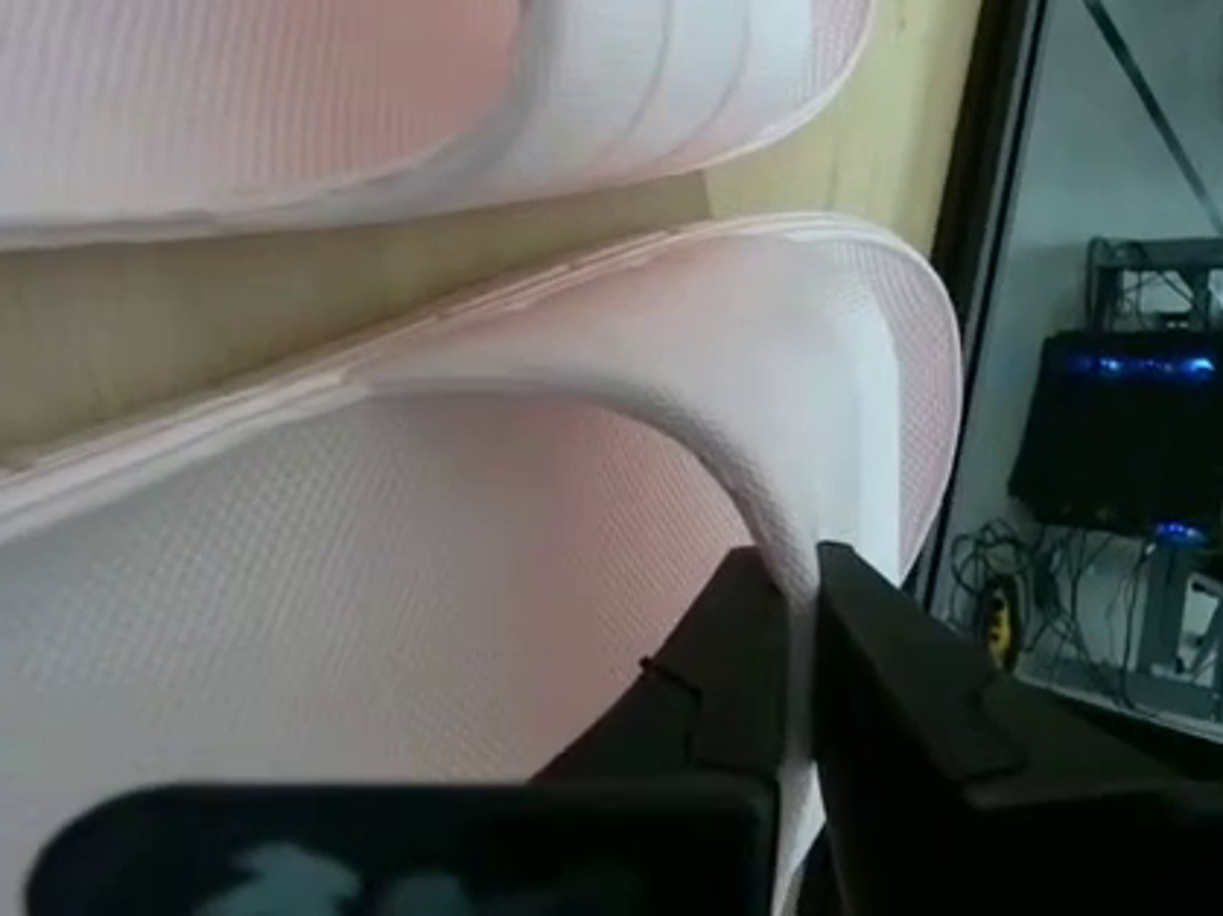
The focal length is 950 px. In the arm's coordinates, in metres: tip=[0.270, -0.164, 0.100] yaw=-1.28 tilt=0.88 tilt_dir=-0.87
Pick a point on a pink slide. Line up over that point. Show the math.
Pink slide: pixel (345, 628)
Where the gripper would land: (473, 530)
Offset right in the picture ≈ -0.022 m
Offset up in the picture ≈ -0.011 m
Picture right, in the arm's axes = (cos(yaw), sin(yaw)) = (cos(-1.28), sin(-1.28)) = (0.287, -0.958)
Picture up, in the arm's axes = (-sin(yaw), cos(yaw)) = (0.958, 0.287)
Move = offset right × picture right + offset up × picture up = -0.022 × (0.287, -0.958) + (-0.011) × (0.958, 0.287) = (-0.017, 0.018) m
Target = tip + move = (0.270, -0.164) + (-0.017, 0.018) = (0.253, -0.146) m
Length of the move = √((-0.017)² + 0.018²) = 0.025 m
Lined up before moving (within 0.02 m)? 0.025 ≥ 0.02, so no
